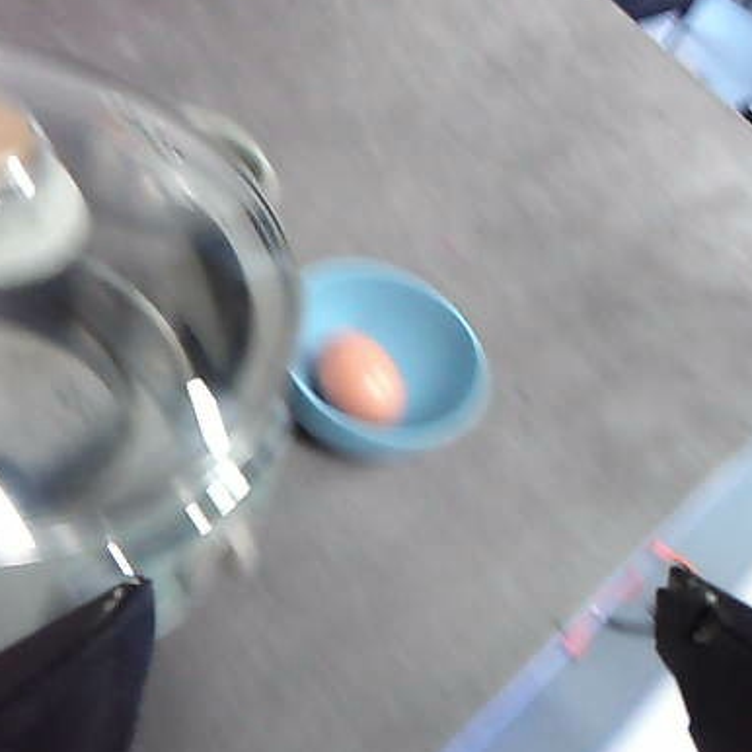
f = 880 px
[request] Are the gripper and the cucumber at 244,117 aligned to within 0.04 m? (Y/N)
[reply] I can't find the cucumber in this picture.
